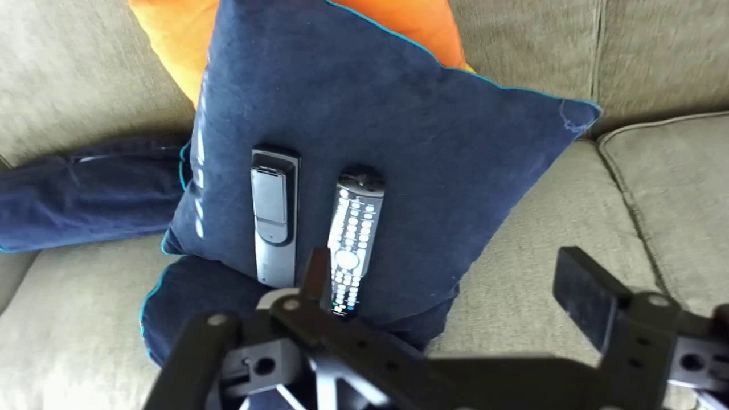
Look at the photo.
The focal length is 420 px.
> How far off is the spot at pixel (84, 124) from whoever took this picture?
74.5 cm.
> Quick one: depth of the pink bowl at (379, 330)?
I'd need a view that shows the pink bowl, and this one doesn't.
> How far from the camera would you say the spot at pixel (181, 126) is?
74.6 cm.
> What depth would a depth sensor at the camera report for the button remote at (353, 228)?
43.3 cm.
